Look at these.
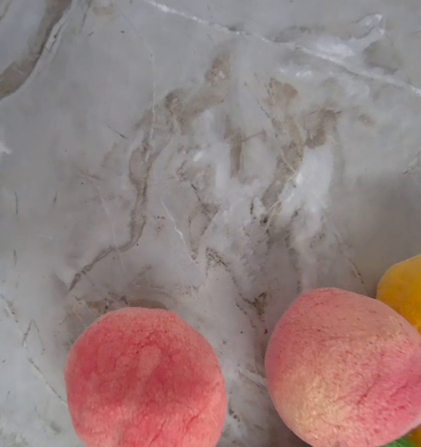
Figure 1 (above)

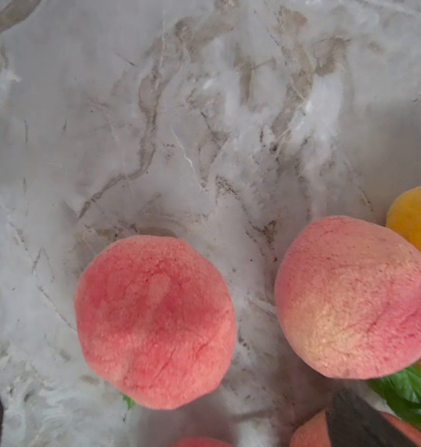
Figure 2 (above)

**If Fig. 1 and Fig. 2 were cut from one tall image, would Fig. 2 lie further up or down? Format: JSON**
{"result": "down"}

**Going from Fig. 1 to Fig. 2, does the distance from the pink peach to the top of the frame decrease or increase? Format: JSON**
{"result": "decrease"}

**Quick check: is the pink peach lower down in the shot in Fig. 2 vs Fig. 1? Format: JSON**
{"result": "no"}

